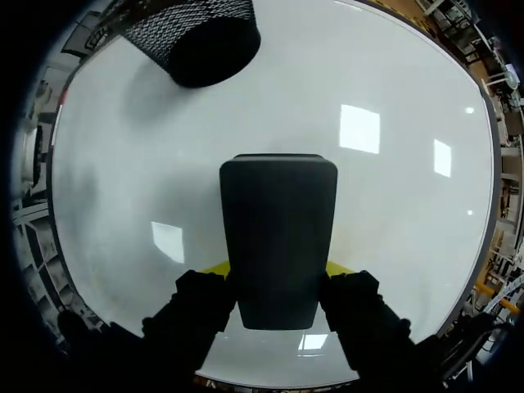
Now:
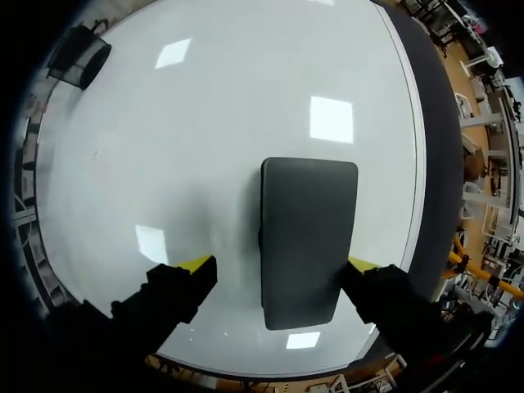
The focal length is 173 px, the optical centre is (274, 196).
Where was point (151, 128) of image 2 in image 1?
[411, 231]
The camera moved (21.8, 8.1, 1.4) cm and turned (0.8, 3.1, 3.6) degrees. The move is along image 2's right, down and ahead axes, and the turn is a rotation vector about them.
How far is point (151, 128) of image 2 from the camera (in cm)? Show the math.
Match in image 1: (411, 231)
Lens distortion: too large to triangulate
Estimated depth ≈ 10.7 cm
